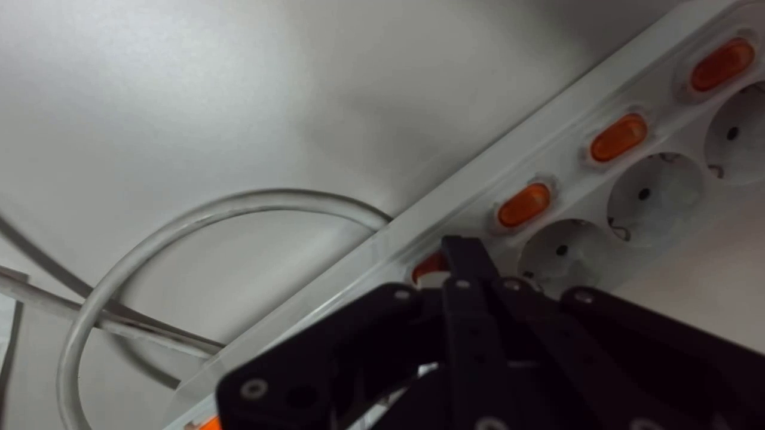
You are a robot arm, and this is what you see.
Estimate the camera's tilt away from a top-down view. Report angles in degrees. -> 24
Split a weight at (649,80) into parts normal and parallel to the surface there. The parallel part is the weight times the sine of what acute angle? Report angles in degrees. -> 8
